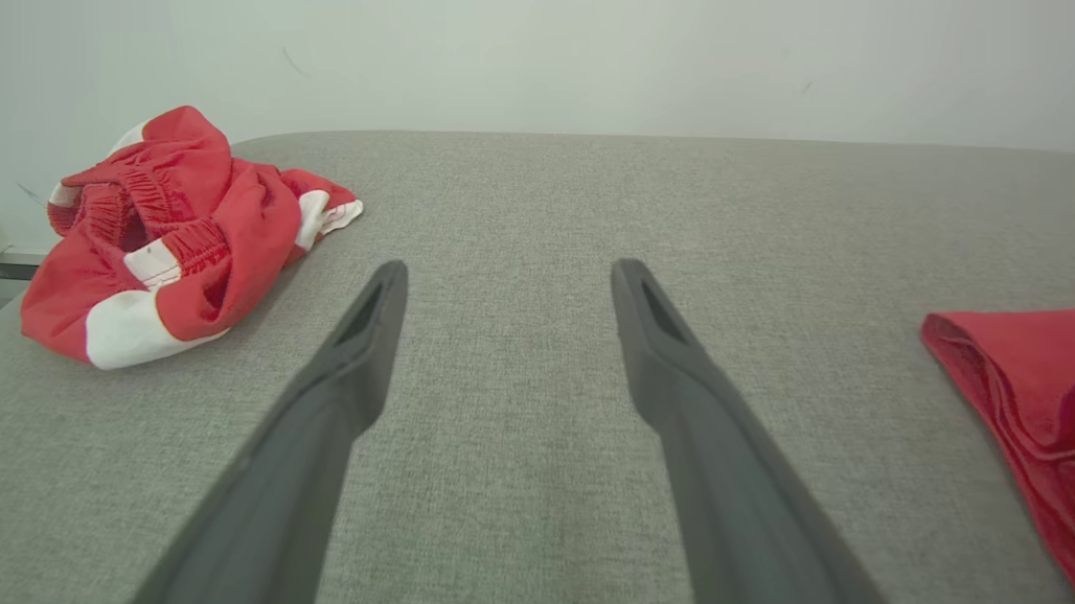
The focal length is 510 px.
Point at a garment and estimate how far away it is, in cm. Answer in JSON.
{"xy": [123, 308], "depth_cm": 20.5}
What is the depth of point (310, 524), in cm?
6.6
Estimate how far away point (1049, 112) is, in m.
0.535
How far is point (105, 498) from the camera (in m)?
0.178
